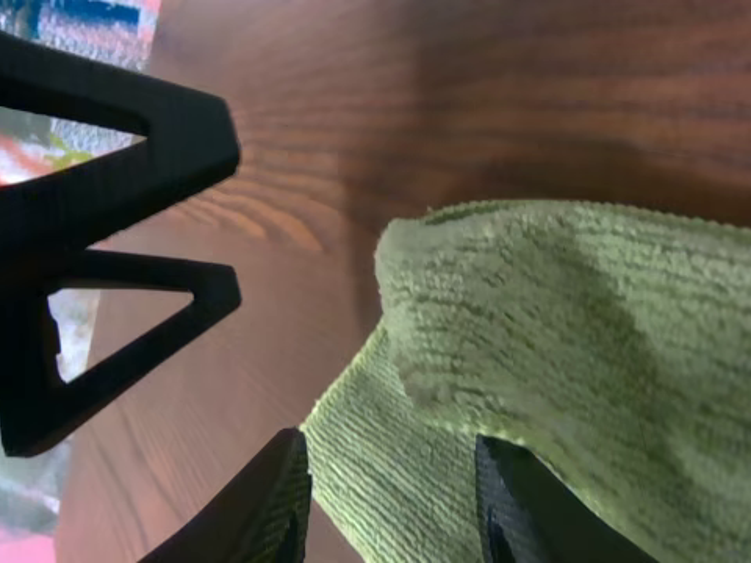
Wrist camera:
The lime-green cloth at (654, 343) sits 57mm from the gripper's fingertips.
